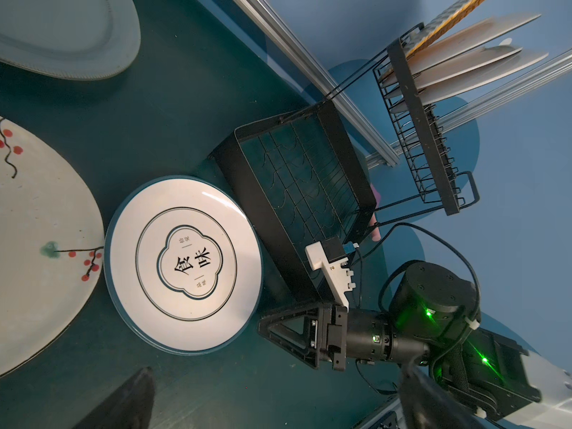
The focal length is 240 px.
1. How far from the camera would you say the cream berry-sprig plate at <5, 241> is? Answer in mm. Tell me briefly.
Its depth is about 178 mm.
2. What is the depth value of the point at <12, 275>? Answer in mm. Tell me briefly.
Around 174 mm.
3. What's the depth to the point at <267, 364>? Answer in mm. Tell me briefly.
The depth is 330 mm.
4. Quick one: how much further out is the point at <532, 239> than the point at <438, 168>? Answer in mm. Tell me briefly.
It's 240 mm farther away.
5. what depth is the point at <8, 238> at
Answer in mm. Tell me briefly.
About 179 mm.
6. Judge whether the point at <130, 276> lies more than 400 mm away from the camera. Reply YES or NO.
NO
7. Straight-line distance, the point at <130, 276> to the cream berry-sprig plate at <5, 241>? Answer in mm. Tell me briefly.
My estimate is 91 mm.
